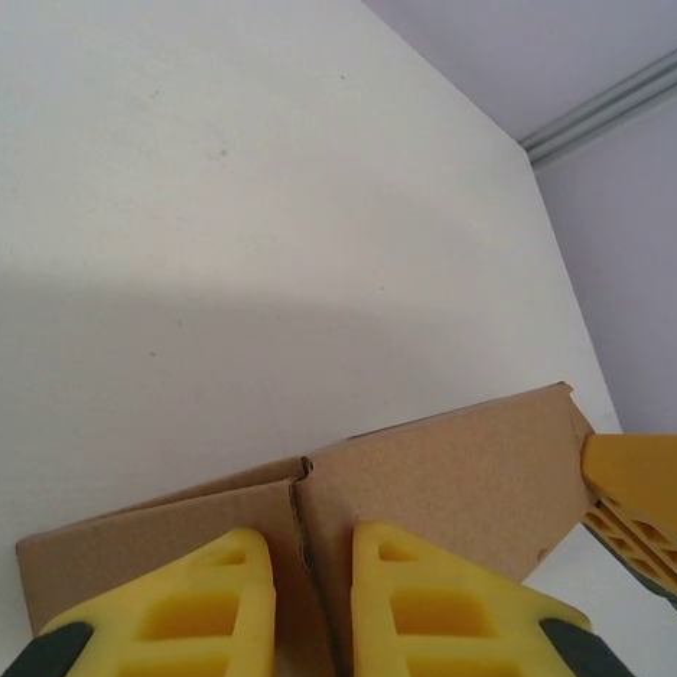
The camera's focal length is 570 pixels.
> Determine the left-right offset of the box seen at (459, 478) from the fingertips. I need it in inches. Roughly is fine.
1 inch right
> Is the box seen at (459, 478) beyond where the jaws end up after a 2 inches advance along their pointing direction?
no
